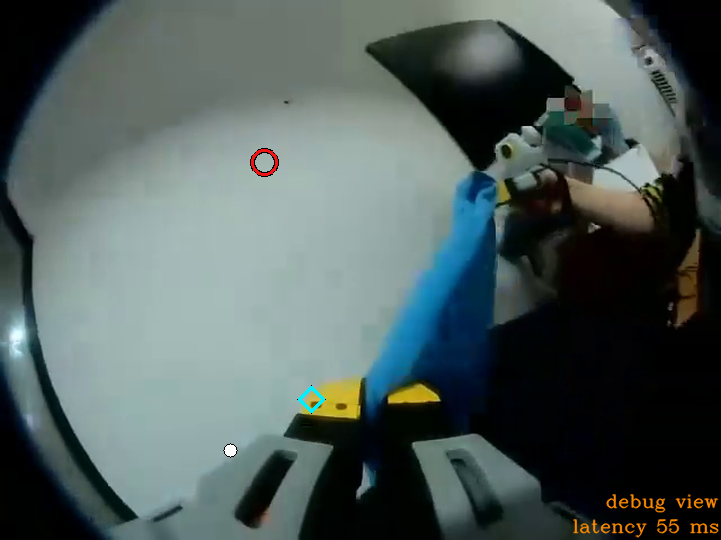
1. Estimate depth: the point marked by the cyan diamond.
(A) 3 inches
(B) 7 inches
A
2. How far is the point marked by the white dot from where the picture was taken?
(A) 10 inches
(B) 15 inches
B
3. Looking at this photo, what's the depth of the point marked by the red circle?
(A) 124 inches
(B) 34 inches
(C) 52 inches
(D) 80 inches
B
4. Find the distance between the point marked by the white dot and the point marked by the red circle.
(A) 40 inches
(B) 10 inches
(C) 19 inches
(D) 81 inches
A
